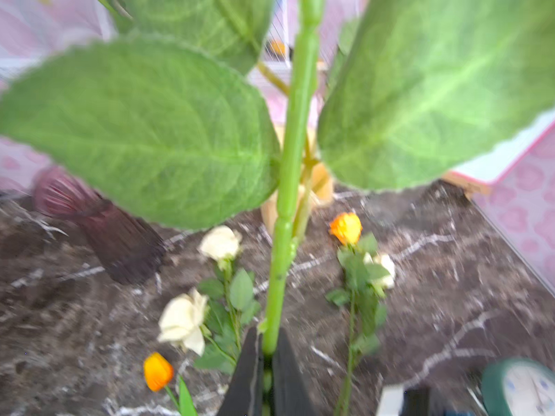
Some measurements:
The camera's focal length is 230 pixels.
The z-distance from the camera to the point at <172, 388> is 34.5 centimeters.
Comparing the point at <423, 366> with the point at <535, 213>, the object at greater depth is the point at <535, 213>.
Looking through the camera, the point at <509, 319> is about 47.4 centimeters away.
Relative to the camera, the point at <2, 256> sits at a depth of 41.3 centimeters.
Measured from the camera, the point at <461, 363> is 41.8 centimeters away.
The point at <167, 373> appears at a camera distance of 34.1 centimeters.
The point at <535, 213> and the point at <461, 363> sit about 43.4 centimeters from each other.
